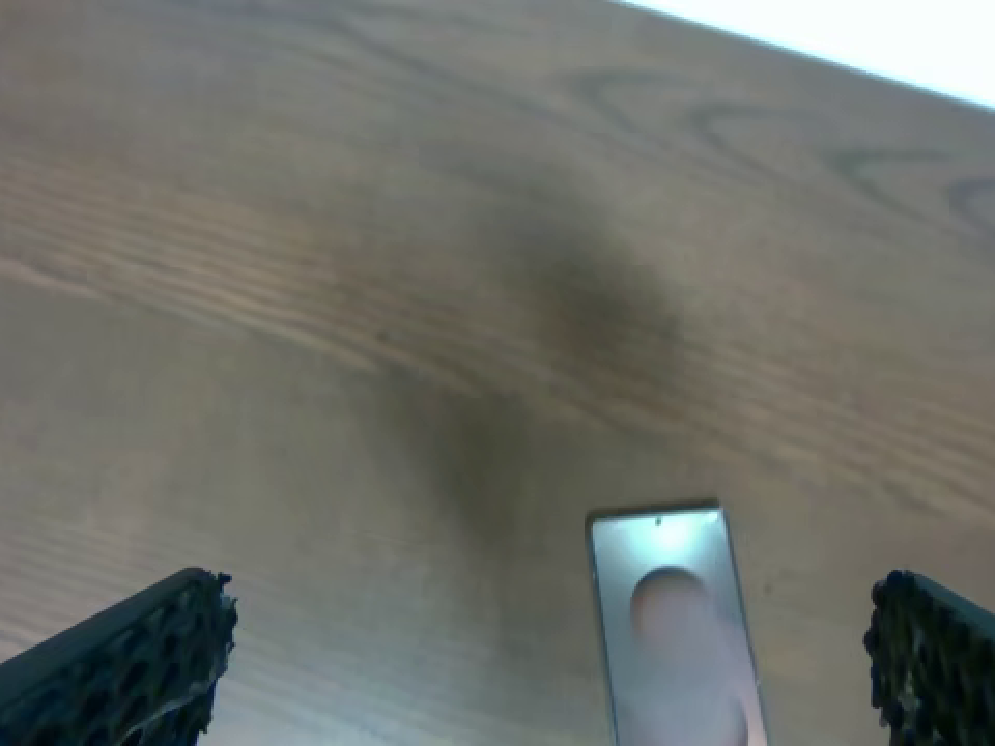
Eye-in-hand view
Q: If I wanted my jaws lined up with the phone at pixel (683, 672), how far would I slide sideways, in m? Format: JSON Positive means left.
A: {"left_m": -0.063}
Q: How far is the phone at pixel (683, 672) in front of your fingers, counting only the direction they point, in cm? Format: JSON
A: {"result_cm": 16.4}
